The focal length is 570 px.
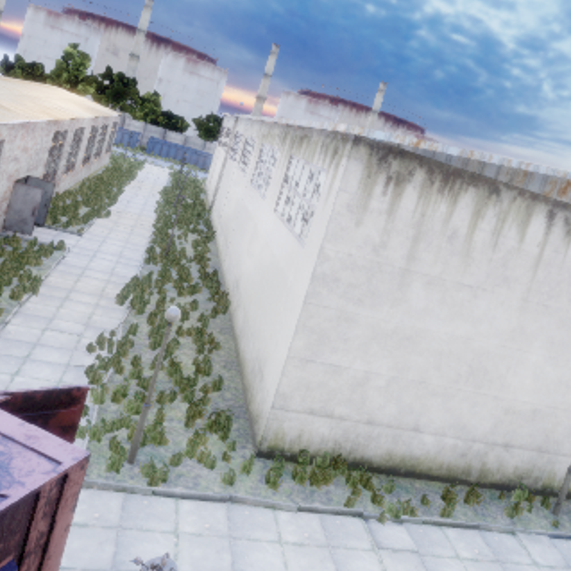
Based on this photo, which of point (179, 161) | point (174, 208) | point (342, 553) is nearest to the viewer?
point (342, 553)

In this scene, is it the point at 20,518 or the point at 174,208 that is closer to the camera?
the point at 20,518

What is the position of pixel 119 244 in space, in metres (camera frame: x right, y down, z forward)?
(-8.12, -2.25, 29.67)

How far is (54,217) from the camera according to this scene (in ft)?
96.9

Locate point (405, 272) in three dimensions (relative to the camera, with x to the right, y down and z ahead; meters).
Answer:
(2.96, -0.35, 13.69)

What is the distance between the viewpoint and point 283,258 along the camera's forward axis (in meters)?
16.6

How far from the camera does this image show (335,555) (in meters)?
11.9

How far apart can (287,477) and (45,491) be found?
7.93 m

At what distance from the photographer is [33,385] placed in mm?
14979

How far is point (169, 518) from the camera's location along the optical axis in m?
11.8

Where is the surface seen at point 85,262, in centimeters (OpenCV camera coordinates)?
(-828, -116, 2536)

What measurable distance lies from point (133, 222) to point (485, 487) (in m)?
25.9

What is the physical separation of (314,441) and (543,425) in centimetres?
644

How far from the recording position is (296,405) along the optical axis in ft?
46.7

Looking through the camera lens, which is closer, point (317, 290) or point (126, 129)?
point (317, 290)

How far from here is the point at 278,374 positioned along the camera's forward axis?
1416cm

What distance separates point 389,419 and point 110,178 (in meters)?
38.8

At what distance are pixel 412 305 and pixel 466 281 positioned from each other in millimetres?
1506

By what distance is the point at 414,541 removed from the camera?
42.4 feet

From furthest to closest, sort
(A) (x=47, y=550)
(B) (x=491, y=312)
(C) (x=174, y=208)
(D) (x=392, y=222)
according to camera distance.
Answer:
1. (C) (x=174, y=208)
2. (B) (x=491, y=312)
3. (D) (x=392, y=222)
4. (A) (x=47, y=550)

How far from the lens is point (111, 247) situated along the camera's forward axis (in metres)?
28.7

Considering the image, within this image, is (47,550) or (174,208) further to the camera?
(174,208)

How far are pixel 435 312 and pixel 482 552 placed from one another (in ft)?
17.5
